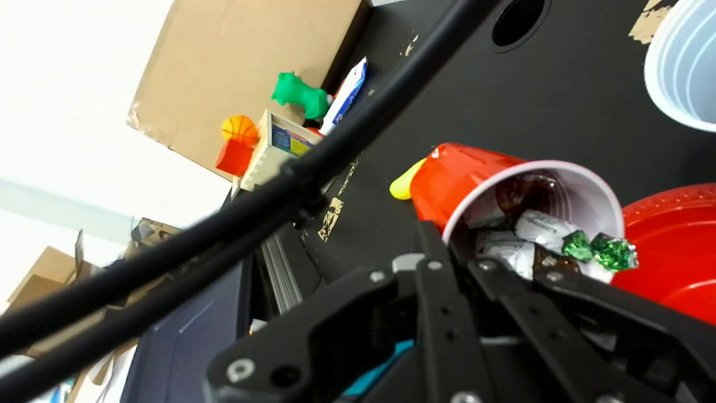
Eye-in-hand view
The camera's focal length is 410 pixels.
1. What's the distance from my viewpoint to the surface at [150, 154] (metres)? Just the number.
1.64
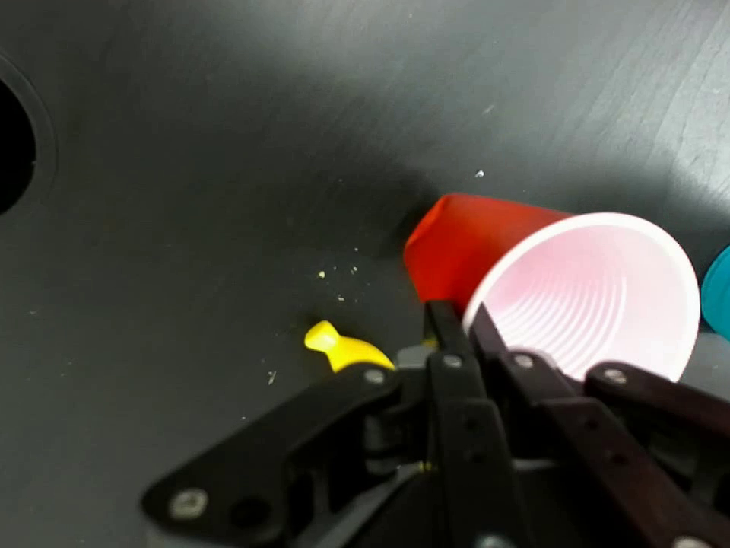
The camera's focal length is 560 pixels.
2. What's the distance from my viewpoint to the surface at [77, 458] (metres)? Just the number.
0.30
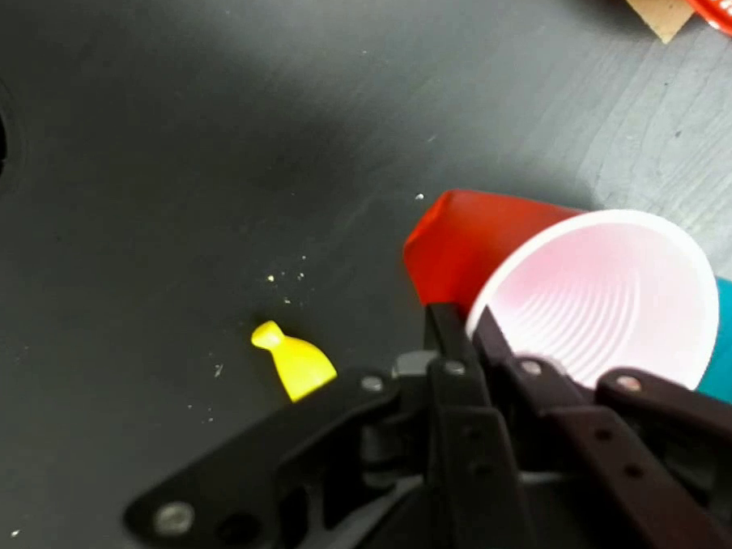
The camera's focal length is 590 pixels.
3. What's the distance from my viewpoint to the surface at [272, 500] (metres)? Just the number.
0.09
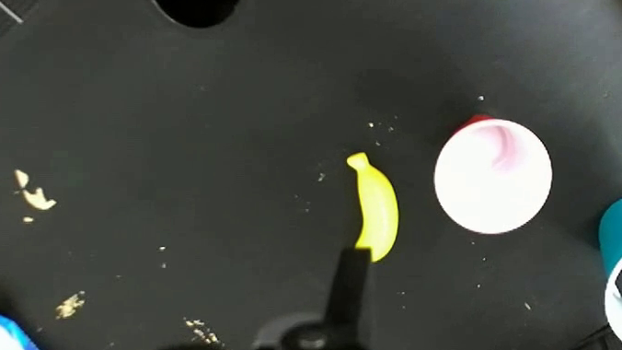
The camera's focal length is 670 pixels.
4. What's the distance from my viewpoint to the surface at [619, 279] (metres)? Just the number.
0.47
